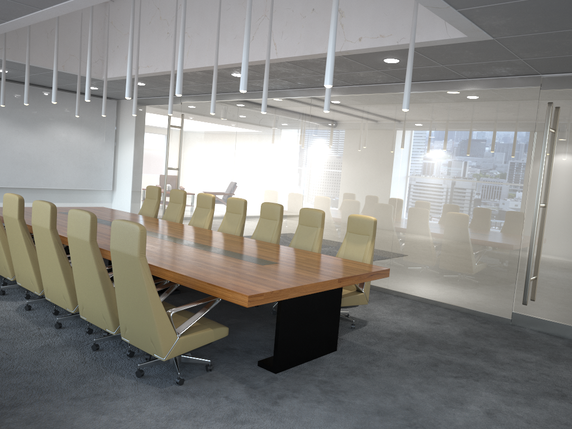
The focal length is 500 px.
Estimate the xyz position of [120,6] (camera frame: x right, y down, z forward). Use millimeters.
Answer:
(-3247, -4079, 9712)

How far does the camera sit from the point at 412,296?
806 centimetres

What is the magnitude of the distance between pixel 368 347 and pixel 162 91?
26.9 feet

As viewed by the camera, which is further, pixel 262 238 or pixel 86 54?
pixel 86 54

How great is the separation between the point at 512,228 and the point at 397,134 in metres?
2.35

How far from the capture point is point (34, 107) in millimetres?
12104

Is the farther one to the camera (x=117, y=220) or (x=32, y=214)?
(x=32, y=214)

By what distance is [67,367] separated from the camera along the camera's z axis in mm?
4462

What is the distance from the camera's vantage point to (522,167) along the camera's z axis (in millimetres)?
6943

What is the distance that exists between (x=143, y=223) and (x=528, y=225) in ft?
18.9

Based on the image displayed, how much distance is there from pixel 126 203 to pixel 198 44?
22.1 ft

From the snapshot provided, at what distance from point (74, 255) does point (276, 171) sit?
5.73 meters

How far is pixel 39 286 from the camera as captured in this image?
18.5ft

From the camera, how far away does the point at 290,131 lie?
9731 millimetres

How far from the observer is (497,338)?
6.36 metres

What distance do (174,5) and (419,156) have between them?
4914mm

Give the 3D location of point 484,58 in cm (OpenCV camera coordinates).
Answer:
(247, -193, 616)

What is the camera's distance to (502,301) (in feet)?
23.4

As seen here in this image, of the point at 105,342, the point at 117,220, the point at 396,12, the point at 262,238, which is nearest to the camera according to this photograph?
the point at 117,220

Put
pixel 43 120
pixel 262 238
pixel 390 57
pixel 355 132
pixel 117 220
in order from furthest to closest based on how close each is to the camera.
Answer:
pixel 43 120
pixel 355 132
pixel 262 238
pixel 390 57
pixel 117 220

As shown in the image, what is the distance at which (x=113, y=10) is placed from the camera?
32.4ft

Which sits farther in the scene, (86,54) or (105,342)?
(86,54)

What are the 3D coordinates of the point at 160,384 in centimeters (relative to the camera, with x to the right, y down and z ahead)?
(-108, 147, 427)
